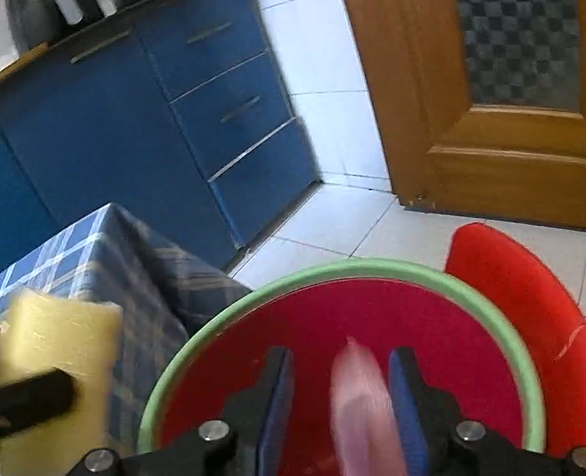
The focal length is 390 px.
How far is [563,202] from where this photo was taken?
771 millimetres

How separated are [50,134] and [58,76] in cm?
12.5

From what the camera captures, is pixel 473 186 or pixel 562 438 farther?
pixel 473 186

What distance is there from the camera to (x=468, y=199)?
3.071ft

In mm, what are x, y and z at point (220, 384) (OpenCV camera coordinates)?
(-57, 111, 283)

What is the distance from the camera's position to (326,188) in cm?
132.6

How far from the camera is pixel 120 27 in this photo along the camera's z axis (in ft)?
2.427

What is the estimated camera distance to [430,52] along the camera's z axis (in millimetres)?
742

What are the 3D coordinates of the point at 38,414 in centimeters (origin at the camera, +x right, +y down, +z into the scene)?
(-9.5, 6.1, 11.0)

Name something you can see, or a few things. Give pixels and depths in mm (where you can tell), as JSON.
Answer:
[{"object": "red lid", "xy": [541, 313], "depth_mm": 217}, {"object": "blurred pink sponge", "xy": [378, 466]}, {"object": "wooden door", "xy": [528, 7], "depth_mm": 565}]

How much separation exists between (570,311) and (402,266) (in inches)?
4.94

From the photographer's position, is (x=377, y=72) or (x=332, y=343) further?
(x=377, y=72)

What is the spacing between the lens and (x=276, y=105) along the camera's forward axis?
1148 mm

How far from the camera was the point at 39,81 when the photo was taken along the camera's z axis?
2.110 feet

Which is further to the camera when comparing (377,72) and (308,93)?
(308,93)

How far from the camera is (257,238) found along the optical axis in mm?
1218

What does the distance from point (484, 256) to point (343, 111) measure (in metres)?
0.920

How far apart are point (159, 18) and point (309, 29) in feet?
1.346
